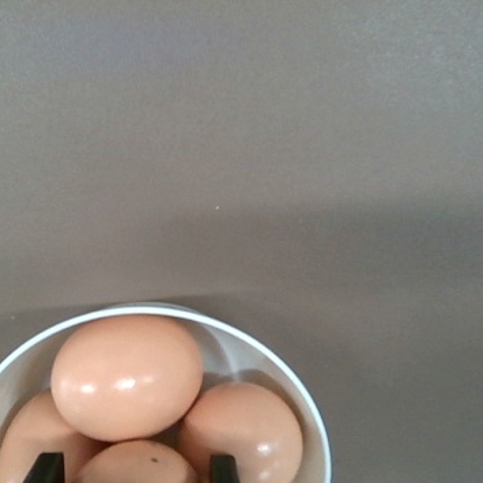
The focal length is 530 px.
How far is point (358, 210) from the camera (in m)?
0.193
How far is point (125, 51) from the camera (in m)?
0.177
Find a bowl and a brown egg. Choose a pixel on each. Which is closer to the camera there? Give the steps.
Bowl: pixel (234, 357), depth ≈ 19.6 cm
Brown egg: pixel (241, 419), depth ≈ 16.9 cm
Compare the depths: 16.9 < 19.6
Closer: brown egg
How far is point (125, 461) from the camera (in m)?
0.150
